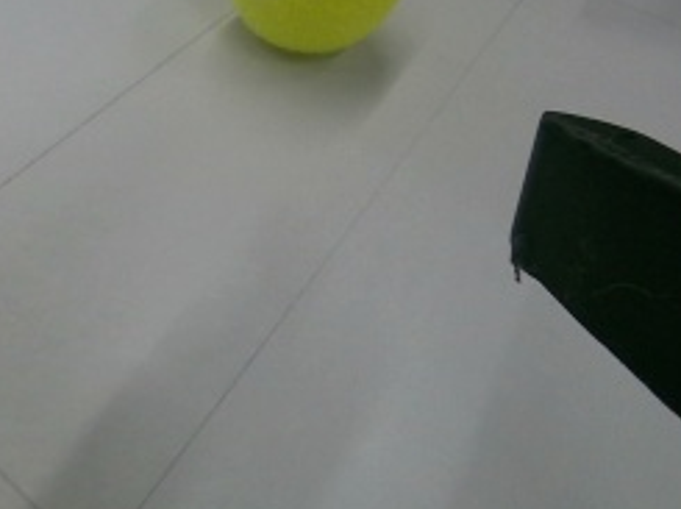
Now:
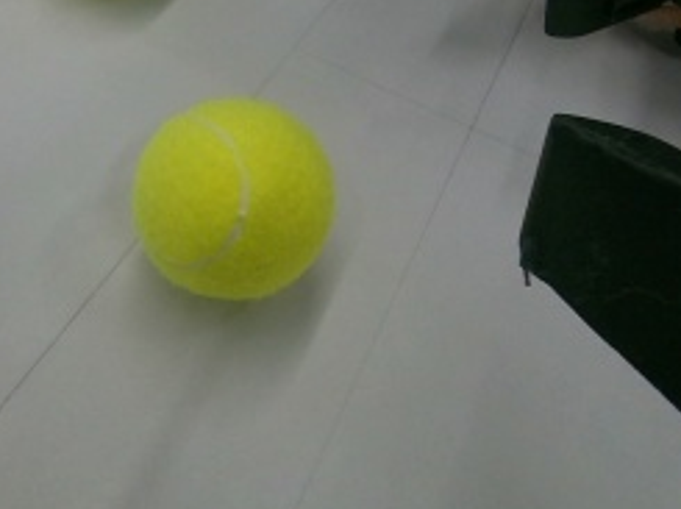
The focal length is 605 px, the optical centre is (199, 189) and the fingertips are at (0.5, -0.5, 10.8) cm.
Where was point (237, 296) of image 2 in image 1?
[316, 45]
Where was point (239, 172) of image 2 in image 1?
out of view
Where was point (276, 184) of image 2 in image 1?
out of view
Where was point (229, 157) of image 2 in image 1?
out of view
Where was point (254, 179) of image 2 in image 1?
out of view
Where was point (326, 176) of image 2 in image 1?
out of view
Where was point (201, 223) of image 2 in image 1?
out of view
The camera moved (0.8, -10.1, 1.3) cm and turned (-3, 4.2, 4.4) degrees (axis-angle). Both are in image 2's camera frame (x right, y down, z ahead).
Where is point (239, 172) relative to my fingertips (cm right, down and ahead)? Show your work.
Match in image 1: out of view, so can't triangulate
Estimated depth ≈ 17.2 cm
Right of the camera = (x - centre x) * depth / focal length = (239 - 199) * 17.2 / 605 = 1.1 cm
Down from the camera = (y - centre y) * depth / focal length = (172 - 189) * 17.2 / 605 = -0.5 cm
From the fingertips = (right, down, depth) - fingertips = (1.1, -0.5, 17.2) - (0.5, -0.5, 10.8) = (0.6, 0.0, 6.4) cm
Between the fingers? no
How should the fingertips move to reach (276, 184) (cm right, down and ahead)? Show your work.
Match in image 1: out of view, so can't triangulate
Estimated depth ≈ 17.4 cm
Right of the camera = (x - centre x) * depth / focal length = (276 - 199) * 17.4 / 605 = 2.2 cm
Down from the camera = (y - centre y) * depth / focal length = (184 - 189) * 17.4 / 605 = -0.1 cm
From the fingertips = (right, down, depth) - fingertips = (2.2, -0.1, 17.4) - (0.5, -0.5, 10.8) = (1.7, 0.4, 6.6) cm
Between the fingers? no
